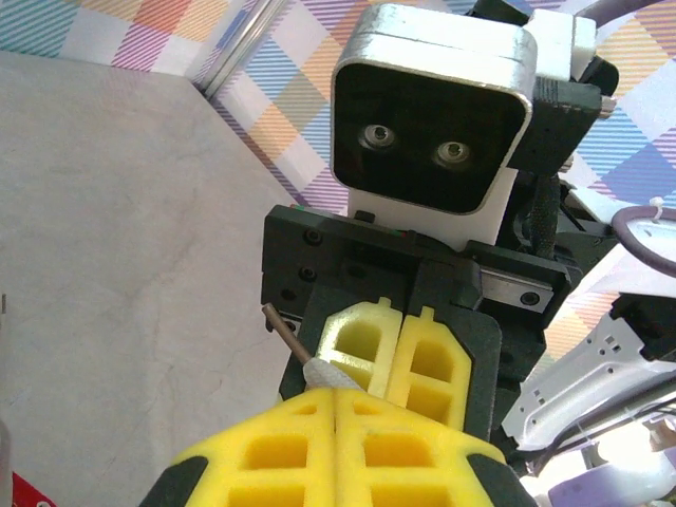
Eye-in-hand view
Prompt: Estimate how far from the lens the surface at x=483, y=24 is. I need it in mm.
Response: It's about 90 millimetres away.

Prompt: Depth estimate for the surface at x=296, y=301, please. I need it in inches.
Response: Approximately 6.1 inches.

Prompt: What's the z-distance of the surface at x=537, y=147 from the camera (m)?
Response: Its depth is about 0.102 metres.

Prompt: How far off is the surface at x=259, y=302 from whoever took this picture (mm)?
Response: About 545 millimetres.

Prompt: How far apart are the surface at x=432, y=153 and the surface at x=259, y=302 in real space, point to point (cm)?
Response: approx 46.8 centimetres

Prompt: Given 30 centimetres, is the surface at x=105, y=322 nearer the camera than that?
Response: Nope.

